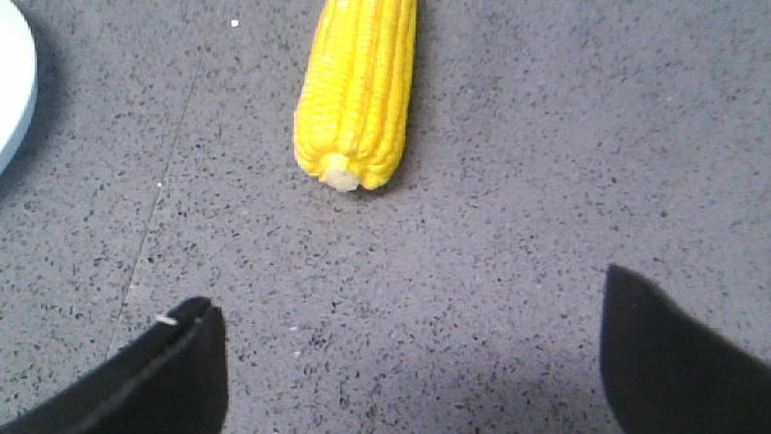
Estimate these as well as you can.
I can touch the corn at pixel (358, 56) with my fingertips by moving 2.6 centimeters left, 1.7 centimeters up and 18.6 centimeters forward.
